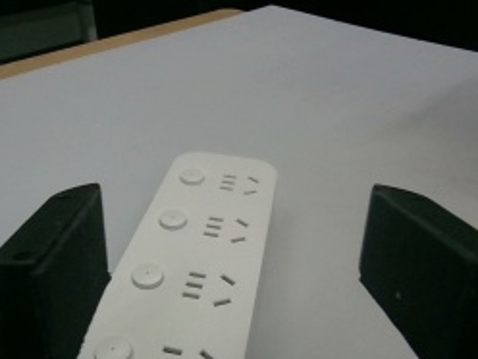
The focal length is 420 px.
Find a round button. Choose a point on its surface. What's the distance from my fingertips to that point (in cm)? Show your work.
Where the fingertips would meet: at (224, 213), depth ~ 10.8 cm
Round button: at (114, 350), depth ~ 17.0 cm
Ahead = object depth - fingertip depth = 17.0 - 10.8 = 6.2 cm
Right of the fingertips ~ -4.2 cm
Down from the fingertips ~ 5.3 cm
Straight-line distance = sqrt(ahead**2 + right**2 + down**2) = sqrt(6.2**2 + (-4.2)**2 + 5.3**2) = 9.2 cm
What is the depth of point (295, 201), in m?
0.29
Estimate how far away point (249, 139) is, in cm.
36.2
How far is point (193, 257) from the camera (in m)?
0.21
